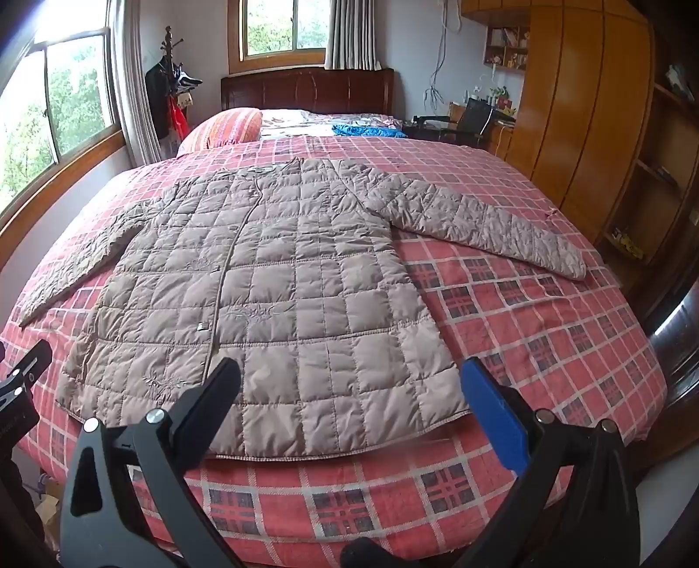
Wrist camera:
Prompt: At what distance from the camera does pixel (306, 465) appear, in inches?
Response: 8.4 inches.

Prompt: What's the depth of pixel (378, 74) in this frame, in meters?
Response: 2.121 meters.

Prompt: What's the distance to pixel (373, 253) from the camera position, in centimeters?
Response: 38.9 centimeters.

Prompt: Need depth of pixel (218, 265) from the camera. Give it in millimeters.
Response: 364 millimeters.

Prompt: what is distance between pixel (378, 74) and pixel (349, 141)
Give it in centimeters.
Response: 223.6 centimeters.

